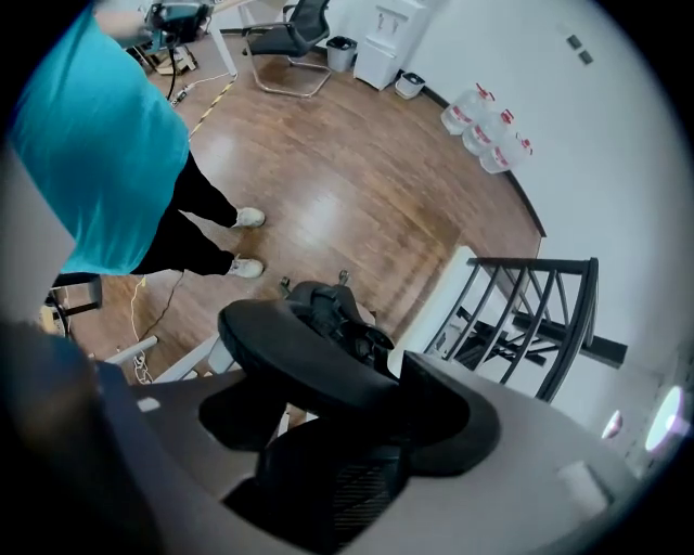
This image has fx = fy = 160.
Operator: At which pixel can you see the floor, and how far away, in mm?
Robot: <325, 184>, 993 mm
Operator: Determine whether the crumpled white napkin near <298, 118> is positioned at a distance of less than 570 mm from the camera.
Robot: I can't answer that: there isn't a crumpled white napkin in the photo.
